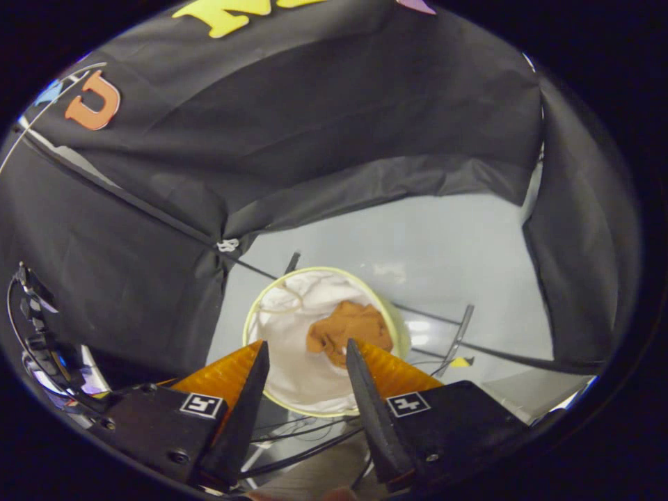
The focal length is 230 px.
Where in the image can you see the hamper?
[287, 327]

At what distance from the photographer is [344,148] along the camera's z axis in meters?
0.748

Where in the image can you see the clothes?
(349, 330)

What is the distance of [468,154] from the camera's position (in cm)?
72.3

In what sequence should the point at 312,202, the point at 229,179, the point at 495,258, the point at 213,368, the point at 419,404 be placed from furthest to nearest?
1. the point at 312,202
2. the point at 229,179
3. the point at 495,258
4. the point at 213,368
5. the point at 419,404

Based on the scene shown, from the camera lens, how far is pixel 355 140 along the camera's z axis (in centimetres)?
71.2

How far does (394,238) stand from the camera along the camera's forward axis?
2.926ft

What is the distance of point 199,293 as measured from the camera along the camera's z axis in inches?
46.10

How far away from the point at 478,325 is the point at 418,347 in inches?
8.80

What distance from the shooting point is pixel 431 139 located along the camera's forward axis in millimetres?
696

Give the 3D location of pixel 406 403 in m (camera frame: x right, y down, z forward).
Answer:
(0.031, 0.067, 0.065)

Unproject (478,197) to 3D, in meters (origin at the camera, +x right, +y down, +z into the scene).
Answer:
(0.610, -0.251, 0.775)

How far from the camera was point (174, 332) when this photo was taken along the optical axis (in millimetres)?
995

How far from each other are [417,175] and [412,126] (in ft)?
0.782

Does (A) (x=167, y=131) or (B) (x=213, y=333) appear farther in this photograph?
(B) (x=213, y=333)

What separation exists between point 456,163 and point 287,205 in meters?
0.821

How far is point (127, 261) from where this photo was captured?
711mm

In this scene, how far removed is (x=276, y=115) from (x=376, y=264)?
71.1 centimetres

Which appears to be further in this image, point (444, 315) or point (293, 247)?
point (293, 247)
